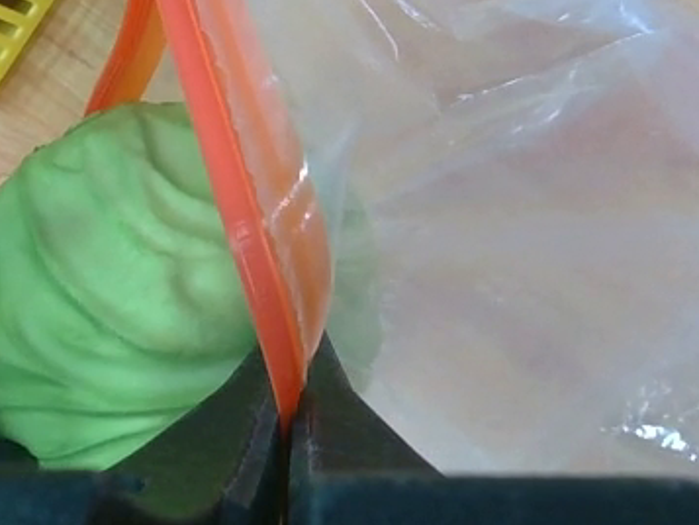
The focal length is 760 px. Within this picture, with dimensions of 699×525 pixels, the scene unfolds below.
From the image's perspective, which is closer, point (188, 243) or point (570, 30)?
point (188, 243)

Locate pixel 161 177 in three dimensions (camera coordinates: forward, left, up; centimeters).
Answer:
(14.1, 3.5, 1.6)

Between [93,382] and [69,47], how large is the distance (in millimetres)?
316

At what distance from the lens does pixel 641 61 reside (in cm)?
30.5

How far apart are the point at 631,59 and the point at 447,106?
76mm

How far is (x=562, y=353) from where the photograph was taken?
0.300 metres

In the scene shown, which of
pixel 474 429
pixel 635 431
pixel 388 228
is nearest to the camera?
pixel 635 431

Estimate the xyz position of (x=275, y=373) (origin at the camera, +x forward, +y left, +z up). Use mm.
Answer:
(115, 11, -17)

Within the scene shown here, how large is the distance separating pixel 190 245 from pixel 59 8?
0.332 m

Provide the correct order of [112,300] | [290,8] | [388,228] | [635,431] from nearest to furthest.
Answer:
1. [112,300]
2. [635,431]
3. [388,228]
4. [290,8]

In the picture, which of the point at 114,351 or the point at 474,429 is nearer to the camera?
the point at 114,351

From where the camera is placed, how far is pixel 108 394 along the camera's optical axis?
0.143 meters

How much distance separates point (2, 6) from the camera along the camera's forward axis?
378 mm

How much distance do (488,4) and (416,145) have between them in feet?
0.222

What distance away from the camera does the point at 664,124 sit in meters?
0.299

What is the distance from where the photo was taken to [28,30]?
40.1 cm

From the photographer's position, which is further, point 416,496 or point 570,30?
point 570,30

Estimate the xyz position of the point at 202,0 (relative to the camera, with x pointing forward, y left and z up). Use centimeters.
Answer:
(11.5, 2.3, 4.0)

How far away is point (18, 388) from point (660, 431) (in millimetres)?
226

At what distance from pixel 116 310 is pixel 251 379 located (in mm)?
39

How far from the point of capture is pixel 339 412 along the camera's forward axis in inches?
3.91

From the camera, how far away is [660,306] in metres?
0.289

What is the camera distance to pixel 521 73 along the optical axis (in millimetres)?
319
